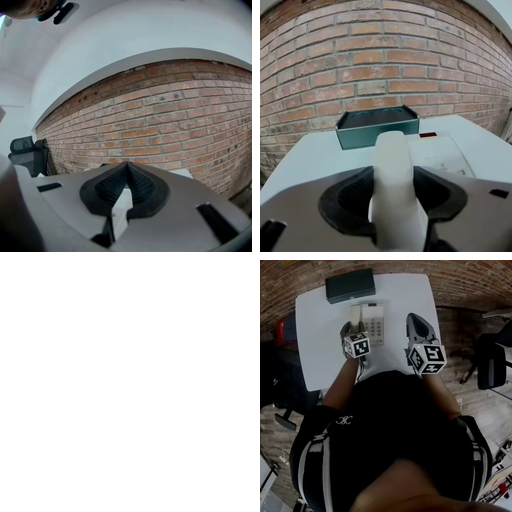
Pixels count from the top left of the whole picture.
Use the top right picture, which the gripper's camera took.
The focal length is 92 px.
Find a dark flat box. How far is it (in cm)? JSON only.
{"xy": [376, 126], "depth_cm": 24.6}
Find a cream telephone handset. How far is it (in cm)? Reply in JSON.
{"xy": [395, 192], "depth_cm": 8.1}
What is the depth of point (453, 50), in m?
0.34
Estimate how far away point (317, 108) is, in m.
0.32
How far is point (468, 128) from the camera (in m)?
0.34
